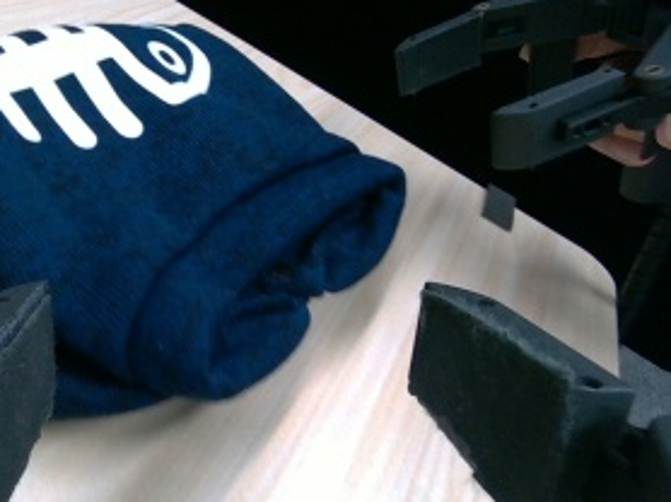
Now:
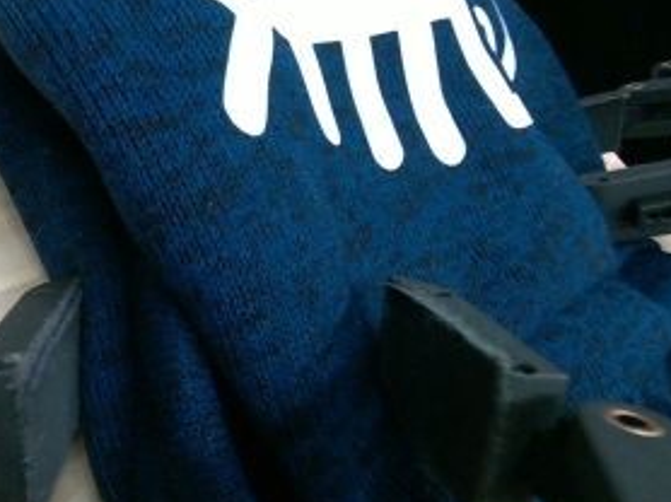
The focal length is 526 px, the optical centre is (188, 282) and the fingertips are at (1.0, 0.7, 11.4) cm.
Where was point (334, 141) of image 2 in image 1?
[34, 139]
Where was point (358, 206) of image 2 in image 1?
[64, 169]
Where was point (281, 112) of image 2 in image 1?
out of view
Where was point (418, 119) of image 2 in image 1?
[105, 117]
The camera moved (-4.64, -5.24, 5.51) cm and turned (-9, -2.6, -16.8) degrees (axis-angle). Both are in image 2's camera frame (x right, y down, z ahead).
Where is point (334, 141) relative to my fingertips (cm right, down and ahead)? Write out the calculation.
In image 1: (34, 139)
Lens distortion: small
Corrected for the turn = (34, 139) rotated by (9, 2.6, 16.8) degrees = (113, 11)
Parallax in x = 113 - 334 = -221 px
Pixels from centre = 113 - 188 = -75 px
Depth = (focal length × move right - pixels from centre × move ahead) / parallax = (526 × (-4.64) - (-75) × 5.51) / (-221) = (-2440.64 - (-413.25)) / (-221) = -2027.39 / (-221) = 9.2 cm
Right of the camera = (x - centre x) × depth / focal length = (334 - 188) × 9.2 / 526 = 2.6 cm
Down from the camera = (y - centre y) × depth / focal length = (141 - 282) × 9.2 / 526 = -2.5 cm
Offset = (right, down, depth) - fingertips = (2.6, -2.5, 9.2) - (1.0, 0.7, 11.4) = (1.6, -3.2, -2.2) cm
Between the fingers? no
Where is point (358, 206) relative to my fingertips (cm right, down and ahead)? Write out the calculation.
In image 1: (64, 169)
Lens distortion: small
Corrected for the turn = (64, 169) rotated by (9, 2.6, 16.8) degrees = (135, 52)
Parallax in x = 135 - 358 = -223 px
Pixels from centre = 135 - 188 = -53 px
Depth = (focal length × move right - pixels from centre × move ahead) / parallax = (526 × (-4.64) - (-53) × 5.51) / (-223) = (-2440.64 - (-292.03)) / (-223) = -2148.61 / (-223) = 9.6 cm
Right of the camera = (x - centre x) × depth / focal length = (358 - 188) × 9.6 / 526 = 3.1 cm
Down from the camera = (y - centre y) × depth / focal length = (206 - 282) × 9.6 / 526 = -1.4 cm
Offset = (right, down, depth) - fingertips = (3.1, -1.4, 9.6) - (1.0, 0.7, 11.4) = (2.1, -2.1, -1.8) cm
Between the fingers? no
